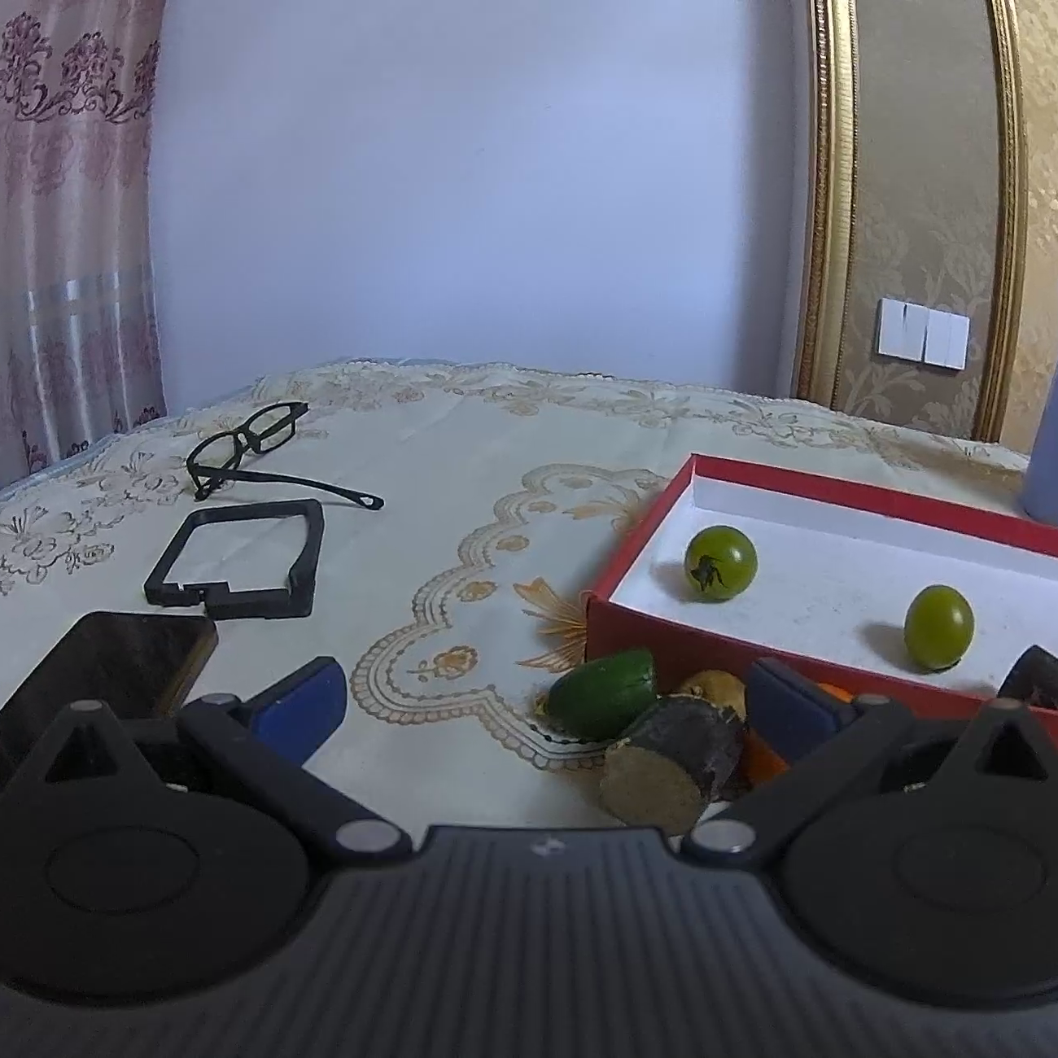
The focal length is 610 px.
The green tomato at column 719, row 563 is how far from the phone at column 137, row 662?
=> 10.2 in
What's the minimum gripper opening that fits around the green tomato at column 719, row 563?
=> 1.3 in
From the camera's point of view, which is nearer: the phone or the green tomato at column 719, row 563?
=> The phone
